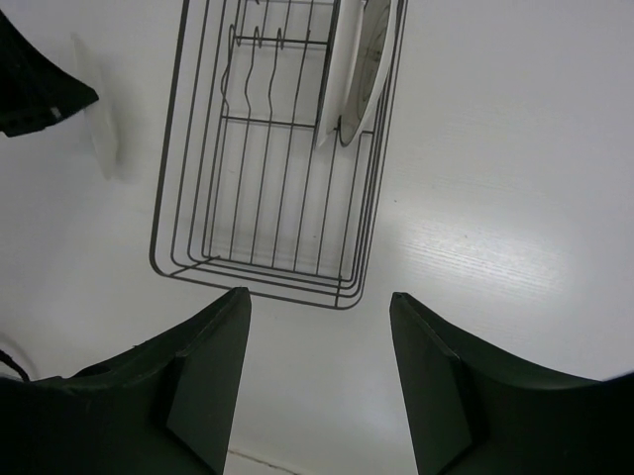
### What distance is there between point <557, 151> and point <309, 186>, in cm?
31.2

### Tell me which of point <55, 182> and point <580, 309> is more distant from the lens.
point <55, 182>

### Estimate depth: point <288, 234>. In cm, please.
52.8

### What's the distance to point <302, 163> from the camera position, in cm?
52.2

### What is the distance between the camera and point <320, 59>, in cm?
51.4

### In this picture, how far from the camera is point <309, 186>, in cm?
52.2

### For this image, is point <557, 151> less than 20 centimeters away from the camera? True or false?
false

### Please compute the straight-line distance between point <288, 234> and point <55, 182>. In cm, please.
37.2

